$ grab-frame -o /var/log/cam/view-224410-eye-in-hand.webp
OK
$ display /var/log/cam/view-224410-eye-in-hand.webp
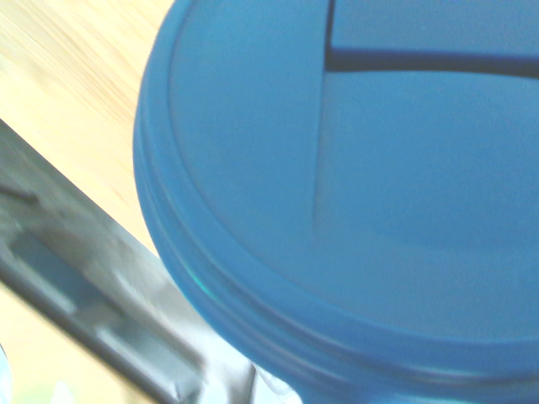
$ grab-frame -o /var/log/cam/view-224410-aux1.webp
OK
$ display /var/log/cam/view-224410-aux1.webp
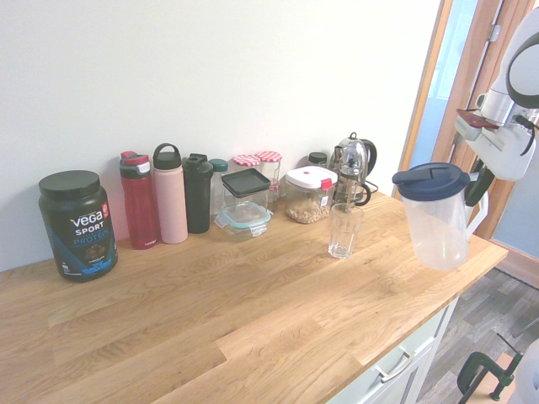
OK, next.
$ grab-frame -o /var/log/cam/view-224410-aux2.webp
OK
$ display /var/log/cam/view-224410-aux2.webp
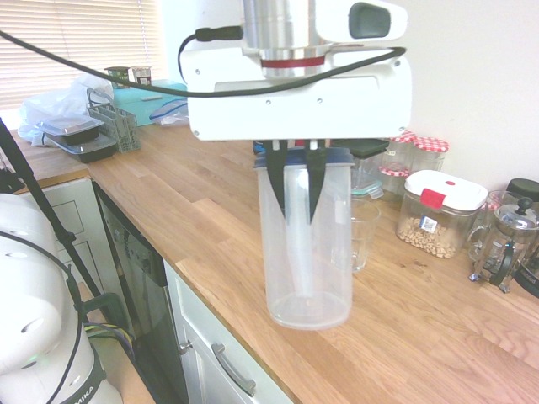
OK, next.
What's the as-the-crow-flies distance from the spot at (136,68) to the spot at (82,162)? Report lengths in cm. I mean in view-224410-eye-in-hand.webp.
8.4

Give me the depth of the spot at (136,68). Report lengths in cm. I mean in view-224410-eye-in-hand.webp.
39.9

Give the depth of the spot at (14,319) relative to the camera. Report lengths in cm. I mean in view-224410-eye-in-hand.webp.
52.6

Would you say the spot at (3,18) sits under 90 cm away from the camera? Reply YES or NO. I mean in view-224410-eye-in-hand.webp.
YES

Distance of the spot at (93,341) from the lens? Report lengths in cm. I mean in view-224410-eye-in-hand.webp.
55.5

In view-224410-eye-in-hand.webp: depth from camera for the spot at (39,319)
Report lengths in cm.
53.4

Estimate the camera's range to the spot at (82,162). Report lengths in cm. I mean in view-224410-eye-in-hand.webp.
39.2

